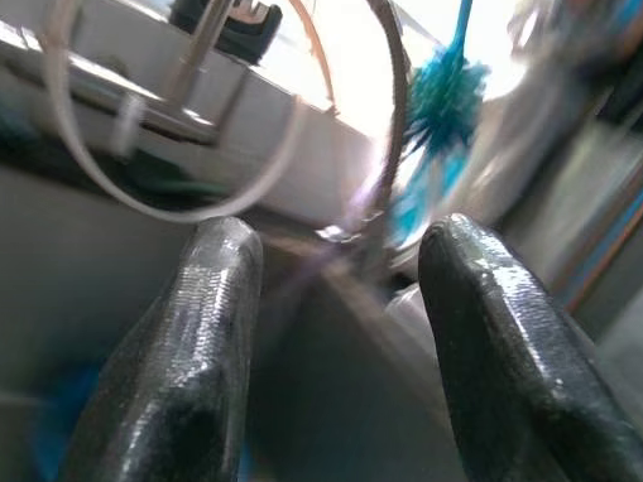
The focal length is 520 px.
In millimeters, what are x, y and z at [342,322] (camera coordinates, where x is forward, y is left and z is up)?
(472, -20, -76)

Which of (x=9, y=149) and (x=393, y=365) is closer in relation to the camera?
(x=9, y=149)

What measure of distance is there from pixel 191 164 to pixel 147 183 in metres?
0.05

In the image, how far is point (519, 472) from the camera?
0.205 feet

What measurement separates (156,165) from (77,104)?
79 mm

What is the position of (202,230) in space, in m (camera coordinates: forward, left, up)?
(0.090, 0.021, 0.002)

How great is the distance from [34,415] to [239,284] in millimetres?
446

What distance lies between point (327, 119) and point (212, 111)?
128 mm

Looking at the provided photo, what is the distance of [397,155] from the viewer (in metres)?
0.34

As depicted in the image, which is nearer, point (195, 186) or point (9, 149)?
point (9, 149)

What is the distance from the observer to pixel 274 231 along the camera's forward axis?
1.650 feet

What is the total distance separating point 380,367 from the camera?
42.9 centimetres

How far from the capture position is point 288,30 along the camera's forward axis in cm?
43.1

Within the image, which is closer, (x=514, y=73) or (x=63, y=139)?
(x=63, y=139)

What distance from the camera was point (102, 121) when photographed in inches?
14.42

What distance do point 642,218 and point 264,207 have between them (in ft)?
1.11

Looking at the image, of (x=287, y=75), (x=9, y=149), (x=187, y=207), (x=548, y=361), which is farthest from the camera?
(x=287, y=75)

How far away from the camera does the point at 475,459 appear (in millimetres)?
73

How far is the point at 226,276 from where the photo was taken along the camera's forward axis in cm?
7.4

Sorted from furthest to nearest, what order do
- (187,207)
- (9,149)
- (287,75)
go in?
(287,75)
(187,207)
(9,149)

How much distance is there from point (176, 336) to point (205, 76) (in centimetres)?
39.0

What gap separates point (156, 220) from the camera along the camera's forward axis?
415 mm

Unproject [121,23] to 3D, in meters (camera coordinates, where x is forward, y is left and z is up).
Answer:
(0.382, 0.159, 0.174)
